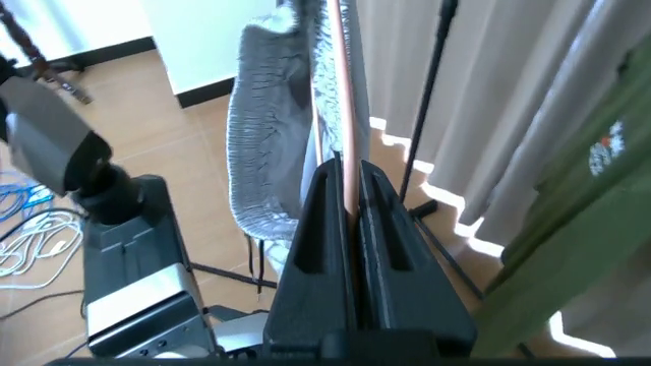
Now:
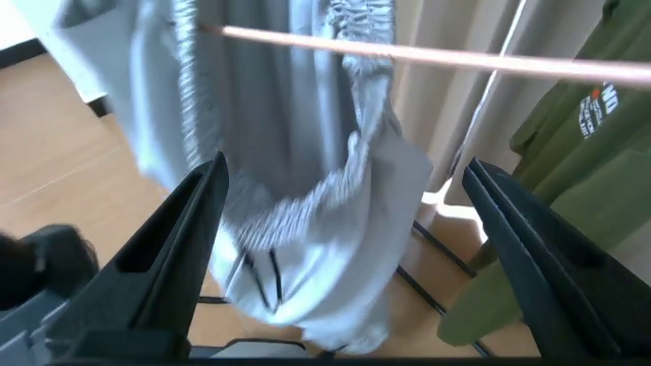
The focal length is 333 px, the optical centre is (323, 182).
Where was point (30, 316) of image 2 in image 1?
[127, 231]
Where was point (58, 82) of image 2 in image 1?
[157, 75]
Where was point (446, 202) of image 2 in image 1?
[476, 237]
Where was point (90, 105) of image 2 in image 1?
[177, 96]
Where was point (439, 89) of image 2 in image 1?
[484, 126]
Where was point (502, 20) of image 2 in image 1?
[548, 71]
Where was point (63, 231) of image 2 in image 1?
[157, 180]
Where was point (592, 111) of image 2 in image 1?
[600, 156]
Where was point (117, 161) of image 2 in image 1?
[190, 146]
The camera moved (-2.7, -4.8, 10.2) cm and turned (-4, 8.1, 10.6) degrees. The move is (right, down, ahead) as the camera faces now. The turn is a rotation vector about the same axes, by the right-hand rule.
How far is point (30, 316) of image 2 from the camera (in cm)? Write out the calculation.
In image 1: (127, 231)
Lens distortion: small
Corrected for the turn = (127, 231) rotated by (4, -8.1, -10.6) degrees = (73, 254)
Parallax in y = 254 - 316 = -62 px
Pixels from centre = 254 - 182 = 72 px
Depth = (focal length * move down - pixels from centre * move ahead) / parallax = (333 * (-4.8) - 72 * 10.2) / (-62) = (-1598.4 - 734.4) / (-62) = -2332.8 / (-62) = 37.6 cm
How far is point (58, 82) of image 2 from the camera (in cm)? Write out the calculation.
In image 1: (157, 75)
Lens distortion: small
Corrected for the turn = (157, 75) rotated by (4, -8.1, -10.6) degrees = (67, 79)
Parallax in x = 67 - 58 = 9 px, too small to triangulate
Depth ≈ 174.6 cm
